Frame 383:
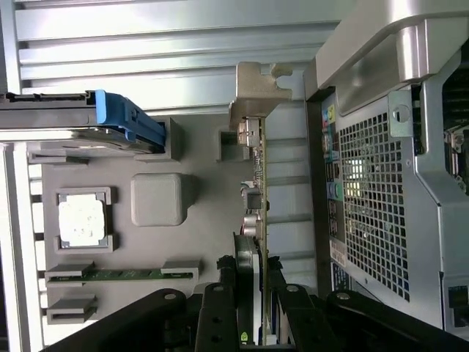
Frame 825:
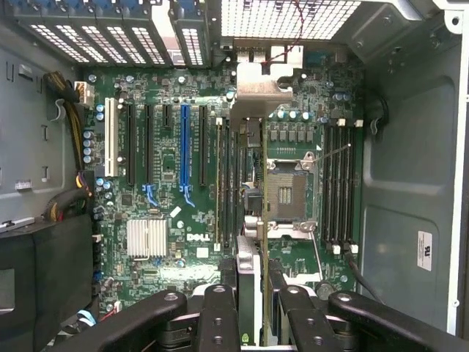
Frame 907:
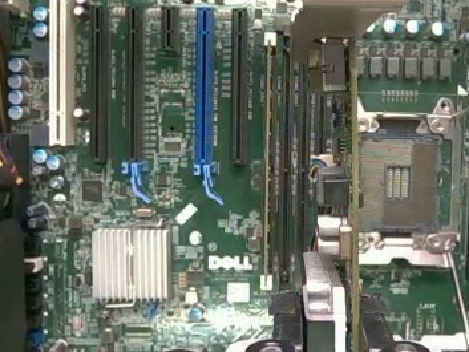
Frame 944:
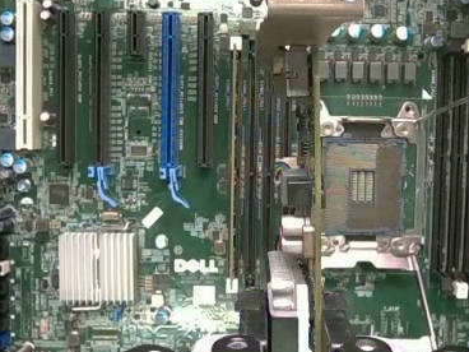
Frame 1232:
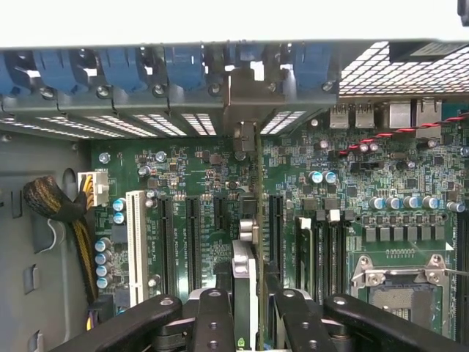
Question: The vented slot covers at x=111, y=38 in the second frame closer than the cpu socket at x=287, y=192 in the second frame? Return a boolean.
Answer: True

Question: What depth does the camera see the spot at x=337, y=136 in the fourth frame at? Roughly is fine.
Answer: Somewhere near 30cm.

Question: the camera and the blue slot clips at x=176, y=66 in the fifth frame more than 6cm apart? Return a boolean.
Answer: True

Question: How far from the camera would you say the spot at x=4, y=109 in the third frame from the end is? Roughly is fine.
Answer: It's 32cm away.

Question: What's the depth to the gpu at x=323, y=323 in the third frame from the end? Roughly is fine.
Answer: Somewhere near 13cm.

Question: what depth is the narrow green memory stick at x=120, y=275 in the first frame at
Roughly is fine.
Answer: 28cm.

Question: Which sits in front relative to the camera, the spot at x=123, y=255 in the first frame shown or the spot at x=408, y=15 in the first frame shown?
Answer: The spot at x=408, y=15 in the first frame shown is closest.

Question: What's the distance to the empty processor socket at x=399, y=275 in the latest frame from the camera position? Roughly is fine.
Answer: The empty processor socket at x=399, y=275 in the latest frame sits about 22cm away.

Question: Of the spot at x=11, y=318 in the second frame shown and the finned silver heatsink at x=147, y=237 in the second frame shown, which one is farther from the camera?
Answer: That's the finned silver heatsink at x=147, y=237 in the second frame shown.

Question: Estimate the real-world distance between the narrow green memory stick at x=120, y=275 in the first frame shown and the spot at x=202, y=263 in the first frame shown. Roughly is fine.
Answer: Around 8cm, point to point.

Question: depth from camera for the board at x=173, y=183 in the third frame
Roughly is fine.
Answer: It's 32cm away.

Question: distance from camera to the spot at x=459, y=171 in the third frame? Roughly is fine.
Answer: Looks like 30cm.

